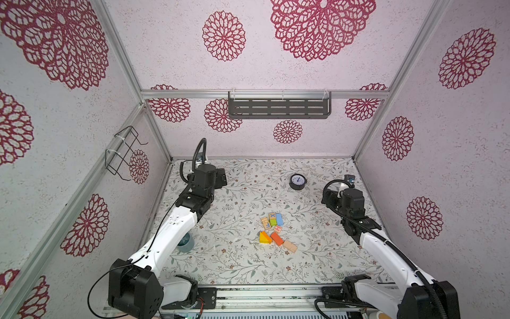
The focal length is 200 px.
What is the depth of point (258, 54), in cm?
82.8
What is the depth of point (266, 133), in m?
1.155
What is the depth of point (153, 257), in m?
0.429
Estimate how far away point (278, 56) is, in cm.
83.5
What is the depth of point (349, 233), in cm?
61.1
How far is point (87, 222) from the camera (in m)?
0.670
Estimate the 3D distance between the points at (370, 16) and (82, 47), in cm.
101.3
